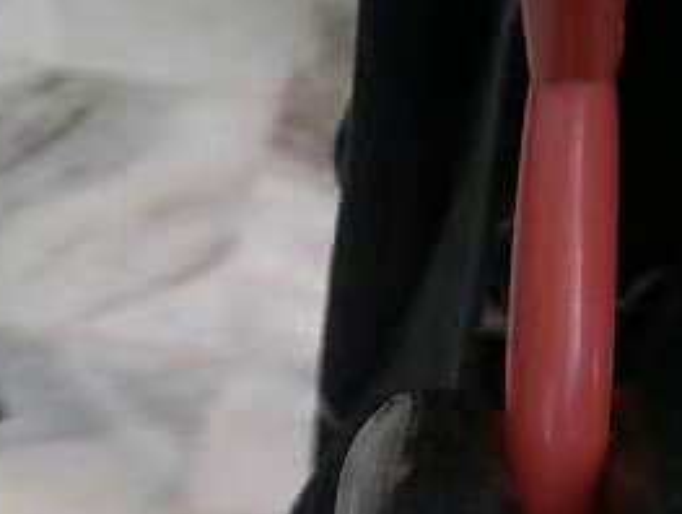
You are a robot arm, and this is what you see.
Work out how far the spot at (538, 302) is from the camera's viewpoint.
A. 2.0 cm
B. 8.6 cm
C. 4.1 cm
B. 8.6 cm
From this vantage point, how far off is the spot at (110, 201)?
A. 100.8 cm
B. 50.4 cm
A. 100.8 cm
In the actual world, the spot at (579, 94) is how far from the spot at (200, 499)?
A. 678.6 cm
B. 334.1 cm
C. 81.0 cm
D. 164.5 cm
C. 81.0 cm
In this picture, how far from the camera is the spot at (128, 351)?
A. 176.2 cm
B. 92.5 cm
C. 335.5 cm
B. 92.5 cm
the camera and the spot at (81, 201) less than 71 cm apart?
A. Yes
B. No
B. No
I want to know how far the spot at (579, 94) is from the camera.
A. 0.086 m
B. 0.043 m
A. 0.086 m
